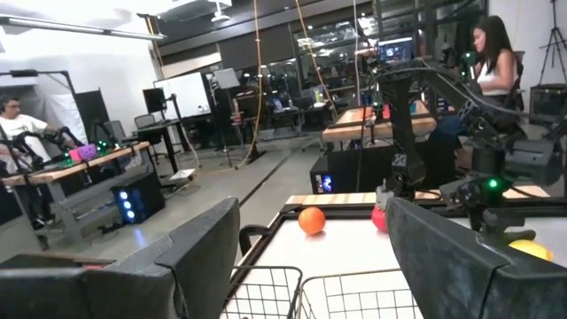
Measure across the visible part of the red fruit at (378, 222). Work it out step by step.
Physical span ≈ 6.3 cm
Opposite edges: (377, 207), (380, 232)
Apparent span = √((380 − 377)² + (232 − 207)²) = 25 px
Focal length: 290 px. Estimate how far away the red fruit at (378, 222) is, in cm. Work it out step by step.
Distance = focal length × physical span / apparent span = 290 × 6.3 / 25 = 73.1 cm
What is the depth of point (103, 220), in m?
3.131
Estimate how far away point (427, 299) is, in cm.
8.0
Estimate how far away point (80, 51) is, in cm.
417.1
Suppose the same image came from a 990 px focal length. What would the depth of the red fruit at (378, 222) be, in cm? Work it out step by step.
Distance = focal length × physical span / apparent span = 990 × 6.3 / 25 = 249.5 cm
